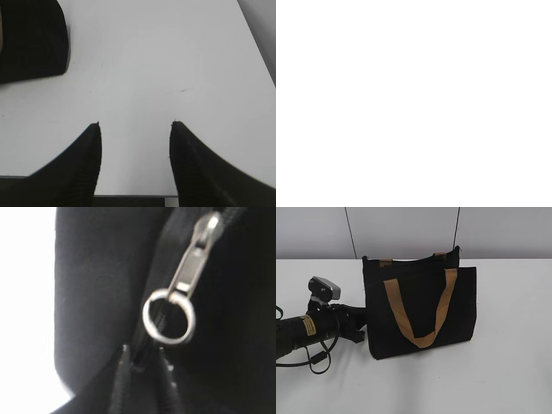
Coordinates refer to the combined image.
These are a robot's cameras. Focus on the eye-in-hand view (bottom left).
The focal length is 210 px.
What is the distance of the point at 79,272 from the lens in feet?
0.43

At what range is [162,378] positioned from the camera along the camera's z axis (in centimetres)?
8.4

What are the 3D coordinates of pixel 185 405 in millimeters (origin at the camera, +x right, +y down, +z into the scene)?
(14, 31, 66)

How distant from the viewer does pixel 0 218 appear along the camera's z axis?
0.26 meters

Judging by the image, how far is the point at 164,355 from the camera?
4.03 inches

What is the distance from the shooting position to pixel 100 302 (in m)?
0.14

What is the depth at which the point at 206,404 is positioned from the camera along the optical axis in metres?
0.07

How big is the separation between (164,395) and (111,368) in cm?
2.8

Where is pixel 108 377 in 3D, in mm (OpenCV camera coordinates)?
(-12, 29, 83)

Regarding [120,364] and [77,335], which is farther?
[77,335]

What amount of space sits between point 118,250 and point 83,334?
0.06m

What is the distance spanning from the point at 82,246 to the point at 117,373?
3.07 inches

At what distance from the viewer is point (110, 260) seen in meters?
0.13

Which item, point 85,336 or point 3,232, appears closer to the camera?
point 85,336

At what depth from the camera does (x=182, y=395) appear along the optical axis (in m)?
0.07

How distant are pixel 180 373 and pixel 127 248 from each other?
7.5cm

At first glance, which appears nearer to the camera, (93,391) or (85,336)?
(93,391)

